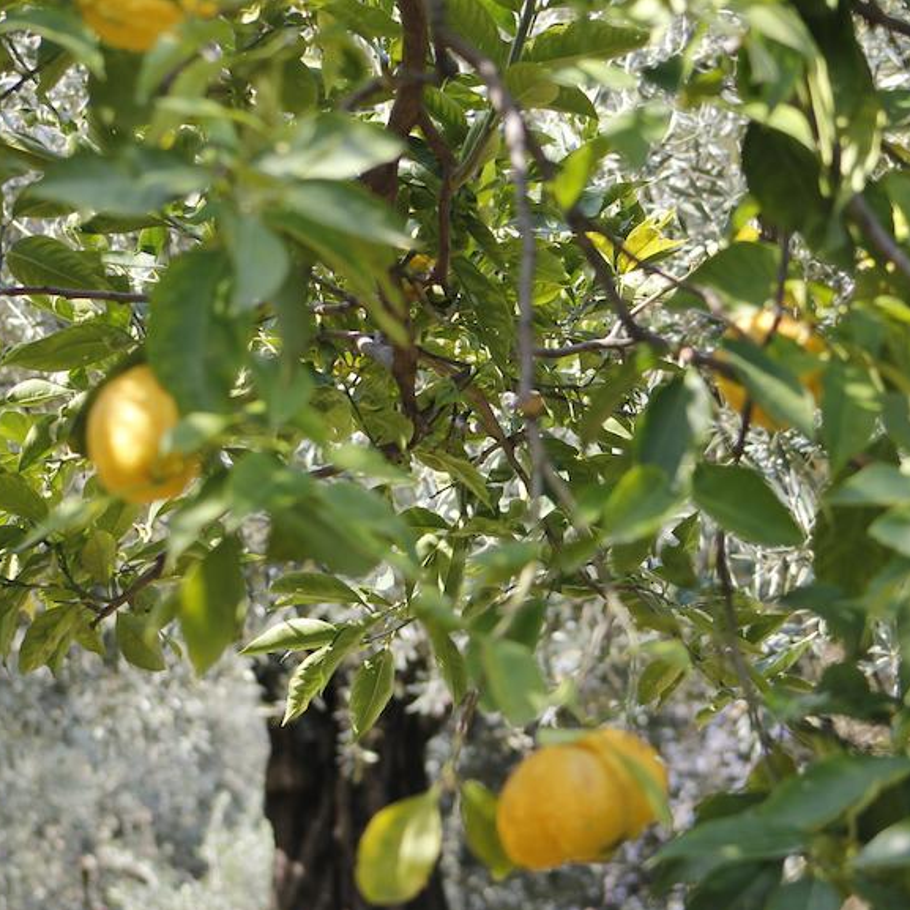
In real life, the green leaf near column 122, row 182 is about 0.10 m long.
